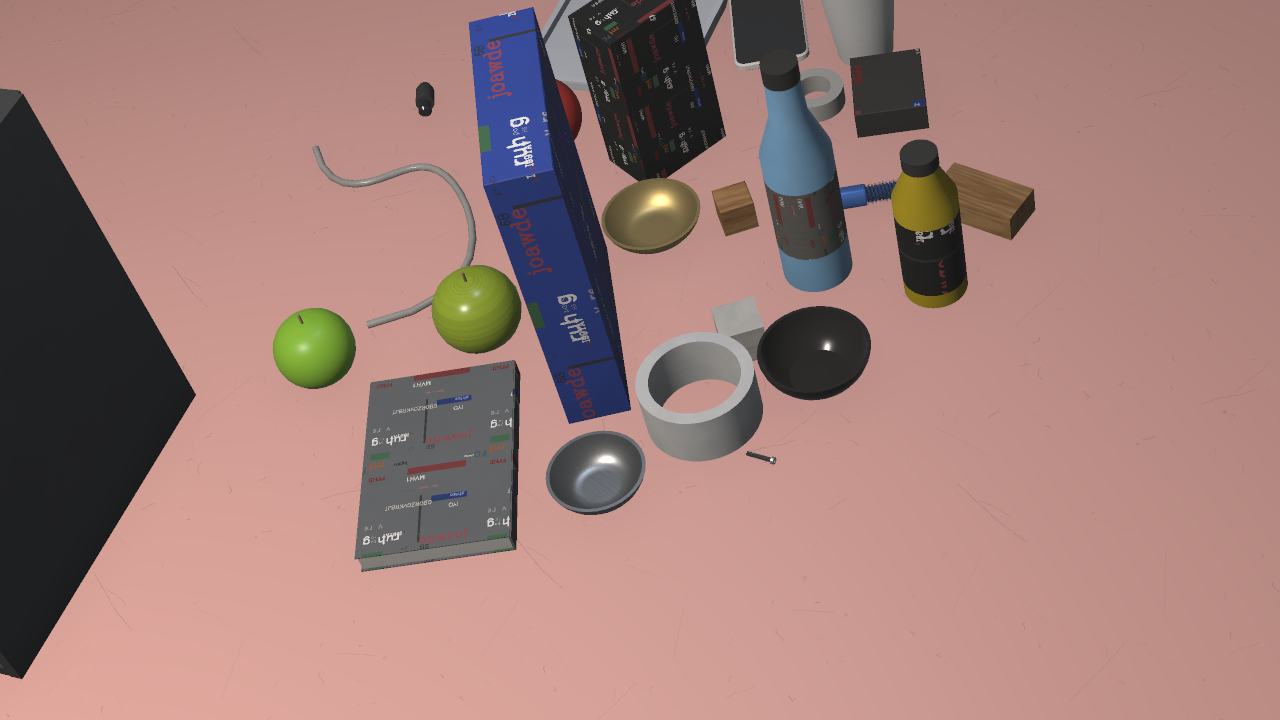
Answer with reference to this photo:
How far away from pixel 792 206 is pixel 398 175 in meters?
0.457

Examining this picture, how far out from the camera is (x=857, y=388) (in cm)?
157.9

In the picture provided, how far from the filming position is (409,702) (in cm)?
146.5

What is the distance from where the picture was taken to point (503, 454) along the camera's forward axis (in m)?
1.585

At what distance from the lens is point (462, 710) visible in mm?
1451

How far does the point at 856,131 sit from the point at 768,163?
0.241 meters

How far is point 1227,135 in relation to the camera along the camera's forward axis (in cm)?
168.2

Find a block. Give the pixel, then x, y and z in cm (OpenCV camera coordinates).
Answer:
[991,201], at (29.9, -13.5, 165.2)

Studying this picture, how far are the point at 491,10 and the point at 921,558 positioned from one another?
0.839 m

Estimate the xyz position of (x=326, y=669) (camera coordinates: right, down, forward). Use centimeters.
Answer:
(-24.2, 23.9, 150.1)

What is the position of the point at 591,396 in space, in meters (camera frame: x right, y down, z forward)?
(-0.040, 0.030, 1.594)

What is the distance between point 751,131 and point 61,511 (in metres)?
0.704

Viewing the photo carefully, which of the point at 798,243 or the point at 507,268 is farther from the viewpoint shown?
the point at 507,268

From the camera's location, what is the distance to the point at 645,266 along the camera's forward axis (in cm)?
172.1

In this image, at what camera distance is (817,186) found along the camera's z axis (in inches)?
61.86

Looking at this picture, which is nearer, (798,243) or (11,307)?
(11,307)

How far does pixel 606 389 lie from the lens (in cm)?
159.0

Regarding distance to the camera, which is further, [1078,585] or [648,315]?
[648,315]
